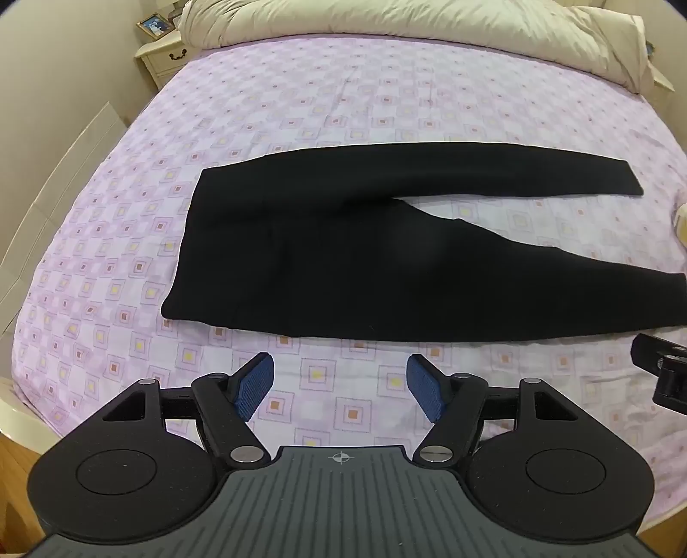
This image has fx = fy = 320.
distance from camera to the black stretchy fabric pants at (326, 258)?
371 mm
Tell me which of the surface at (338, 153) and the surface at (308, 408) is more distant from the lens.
the surface at (338, 153)
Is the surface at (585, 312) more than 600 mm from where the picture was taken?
no
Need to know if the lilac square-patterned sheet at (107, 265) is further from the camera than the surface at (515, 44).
no
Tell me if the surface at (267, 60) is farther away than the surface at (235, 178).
yes
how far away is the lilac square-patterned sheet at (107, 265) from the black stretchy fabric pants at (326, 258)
374 mm
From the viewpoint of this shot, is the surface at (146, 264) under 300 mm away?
no
